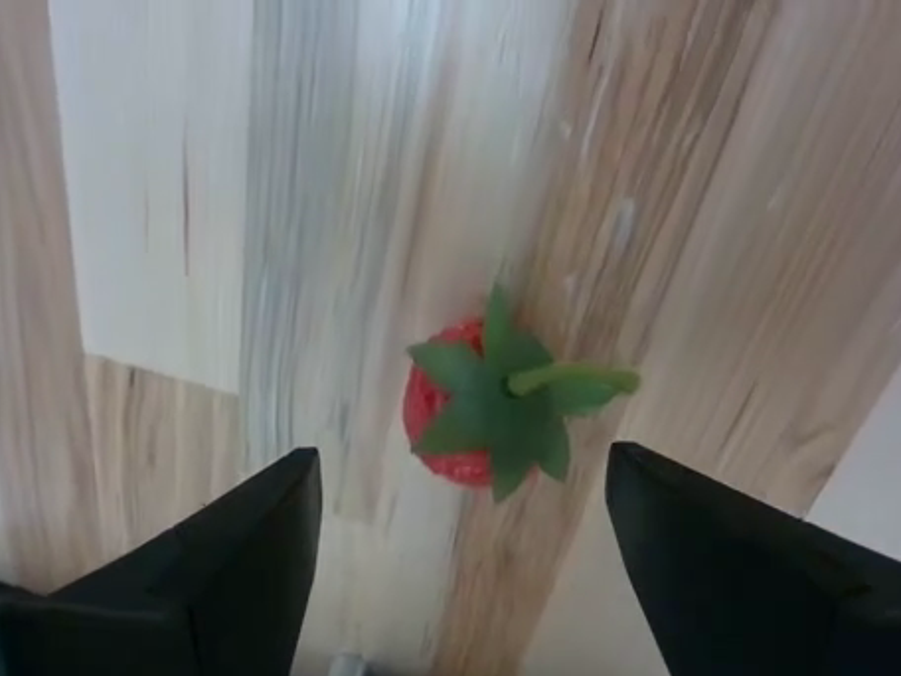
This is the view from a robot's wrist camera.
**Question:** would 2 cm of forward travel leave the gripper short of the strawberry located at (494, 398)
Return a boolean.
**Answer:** False

